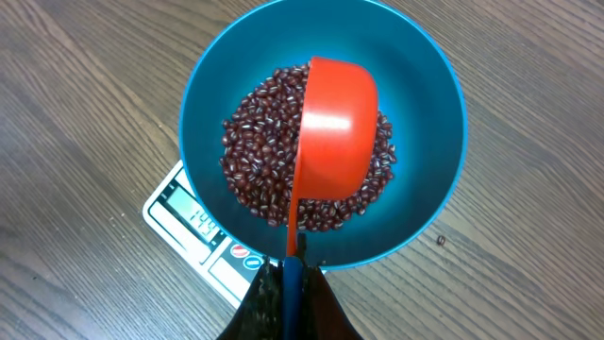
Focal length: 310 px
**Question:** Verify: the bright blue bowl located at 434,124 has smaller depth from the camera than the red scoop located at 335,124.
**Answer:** no

